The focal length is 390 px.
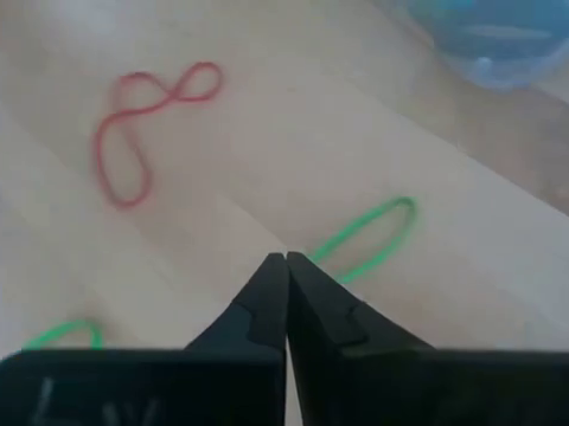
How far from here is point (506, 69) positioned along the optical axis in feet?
0.688

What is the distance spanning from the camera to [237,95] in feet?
0.758

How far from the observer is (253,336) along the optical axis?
0.061 metres

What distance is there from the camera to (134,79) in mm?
245

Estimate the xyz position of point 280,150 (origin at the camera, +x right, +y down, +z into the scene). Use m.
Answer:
(-0.003, -0.035, 0.220)

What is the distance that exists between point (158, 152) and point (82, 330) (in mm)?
117

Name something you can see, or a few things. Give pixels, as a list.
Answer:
- green band (362, 241)

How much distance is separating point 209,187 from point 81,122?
0.106 metres

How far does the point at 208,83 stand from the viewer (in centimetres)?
23.6

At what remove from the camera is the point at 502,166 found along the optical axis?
0.201 meters

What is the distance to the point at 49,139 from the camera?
24.7cm

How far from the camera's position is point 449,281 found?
7.64 inches

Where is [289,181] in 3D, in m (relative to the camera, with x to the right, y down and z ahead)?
(0.002, -0.017, 0.216)

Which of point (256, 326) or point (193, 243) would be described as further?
point (193, 243)

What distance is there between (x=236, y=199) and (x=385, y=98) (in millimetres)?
99

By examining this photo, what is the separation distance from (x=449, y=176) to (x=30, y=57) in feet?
0.961

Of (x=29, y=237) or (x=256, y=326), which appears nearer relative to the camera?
(x=256, y=326)

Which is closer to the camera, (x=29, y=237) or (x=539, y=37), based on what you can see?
(x=539, y=37)
